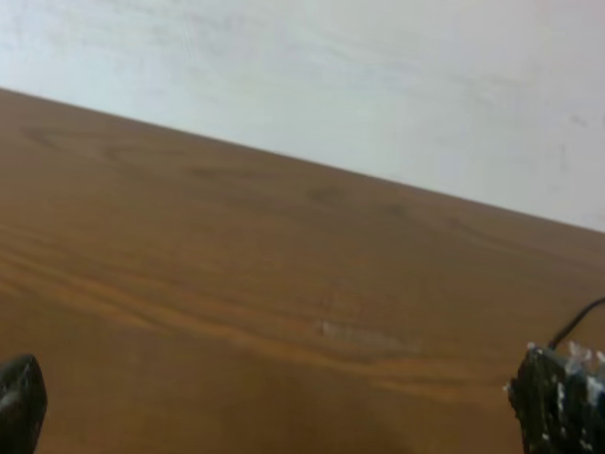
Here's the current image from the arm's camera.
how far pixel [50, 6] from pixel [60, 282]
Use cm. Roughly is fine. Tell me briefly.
Going straight from pixel [50, 6] to pixel [60, 282] covers 40 centimetres.

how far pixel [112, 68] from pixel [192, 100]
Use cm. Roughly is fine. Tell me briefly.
Going straight from pixel [112, 68] to pixel [192, 100] covers 11 centimetres.

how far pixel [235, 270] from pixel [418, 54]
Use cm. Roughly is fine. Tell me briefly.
Going straight from pixel [235, 270] to pixel [418, 54] covers 34 centimetres.

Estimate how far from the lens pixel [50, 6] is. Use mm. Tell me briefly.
Pixel [50, 6] sits 544 millimetres from the camera.

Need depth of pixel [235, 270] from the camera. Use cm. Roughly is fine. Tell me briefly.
Pixel [235, 270] has a depth from the camera of 39 centimetres.

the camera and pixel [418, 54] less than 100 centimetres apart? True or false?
true

